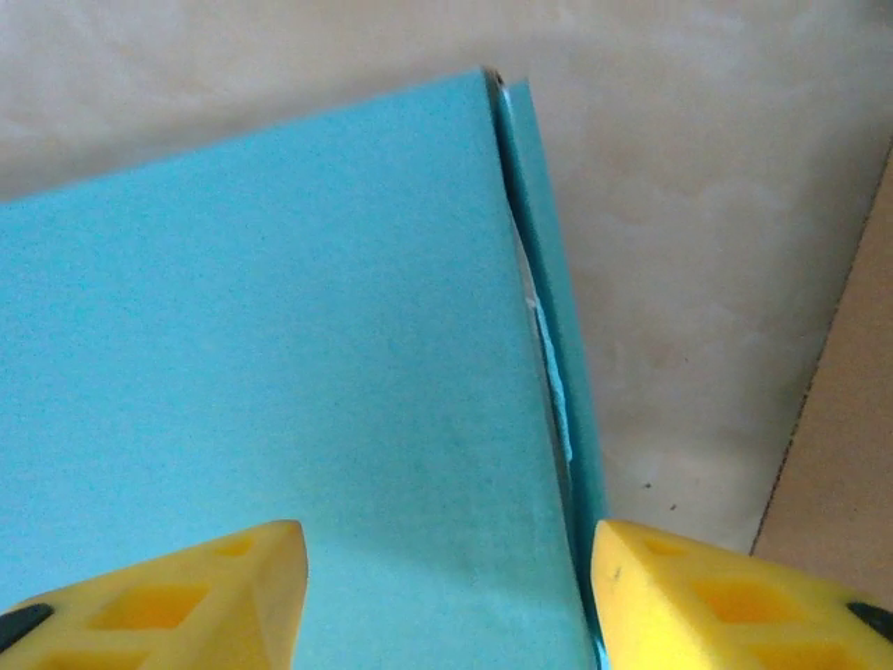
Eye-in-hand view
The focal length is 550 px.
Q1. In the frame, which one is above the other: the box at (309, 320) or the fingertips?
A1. The box at (309, 320)

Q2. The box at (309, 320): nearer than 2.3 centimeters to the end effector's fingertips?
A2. Nope

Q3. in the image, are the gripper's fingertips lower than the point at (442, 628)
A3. Nope

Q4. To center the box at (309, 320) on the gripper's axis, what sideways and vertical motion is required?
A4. Left by 2.8 centimeters, up by 2.8 centimeters

